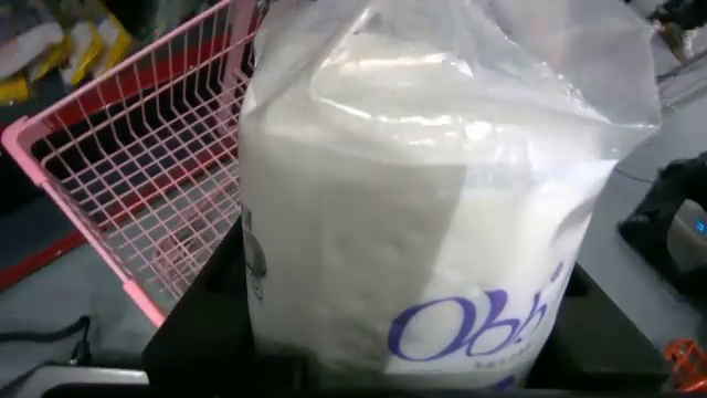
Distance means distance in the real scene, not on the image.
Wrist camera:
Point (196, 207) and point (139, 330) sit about 358 mm from each other.
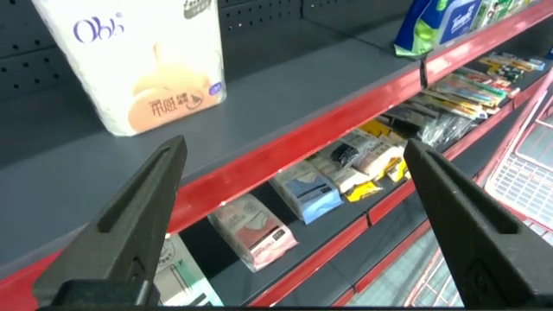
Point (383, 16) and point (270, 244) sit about 562 mm from each other.
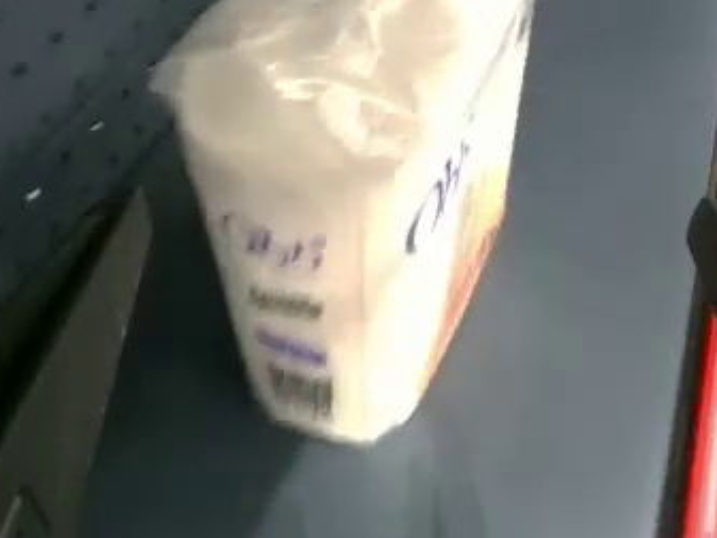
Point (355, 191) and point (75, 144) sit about 243 mm from each other.
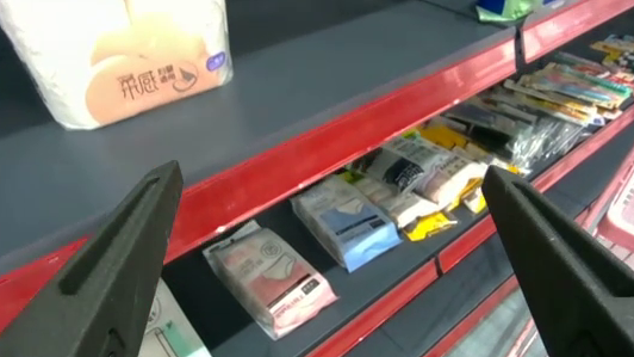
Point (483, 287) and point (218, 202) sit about 1018 mm from each other.
